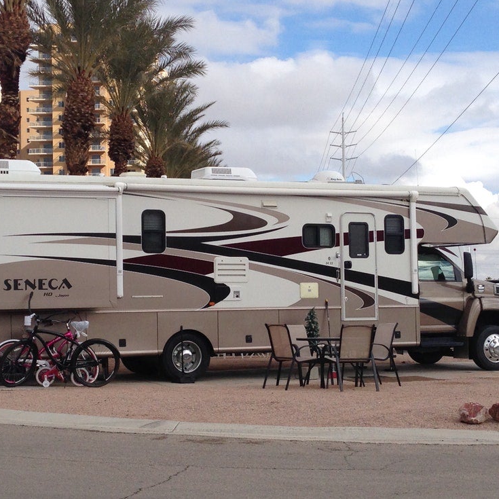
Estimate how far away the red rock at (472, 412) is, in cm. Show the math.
Edge pixels: (458, 414), (489, 414)
Actual size ≈ 35.4 cm
Size in pixels = 489 - 458 = 31 px
Focal length ≈ 860 px
Depth = focal length × actual size / size in pixels = 860 × 35.4 / 31 = 982.1 cm
